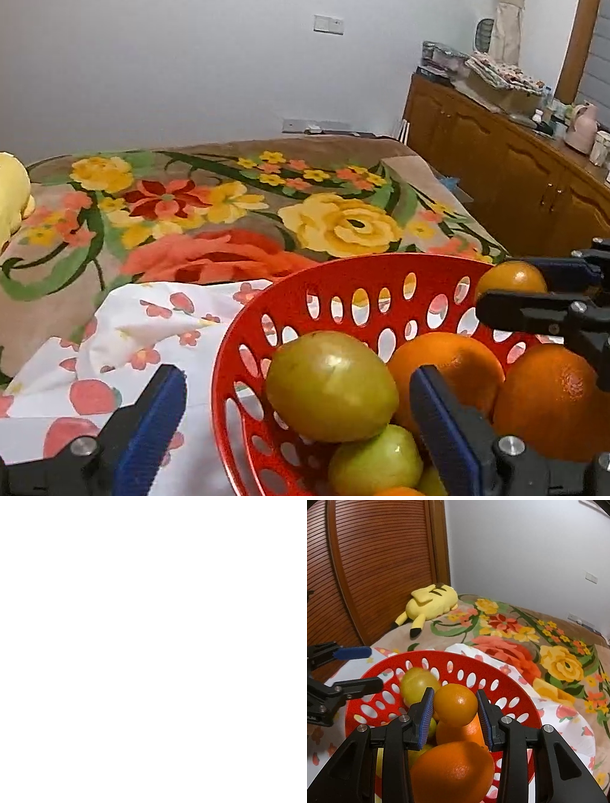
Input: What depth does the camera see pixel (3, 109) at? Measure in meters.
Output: 1.33
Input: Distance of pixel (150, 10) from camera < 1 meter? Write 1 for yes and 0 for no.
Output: 0
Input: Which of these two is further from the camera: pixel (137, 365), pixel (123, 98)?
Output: pixel (123, 98)
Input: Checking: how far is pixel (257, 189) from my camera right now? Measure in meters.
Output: 1.04
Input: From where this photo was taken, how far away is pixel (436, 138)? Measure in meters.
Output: 1.93
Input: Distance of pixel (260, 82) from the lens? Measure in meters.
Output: 1.82
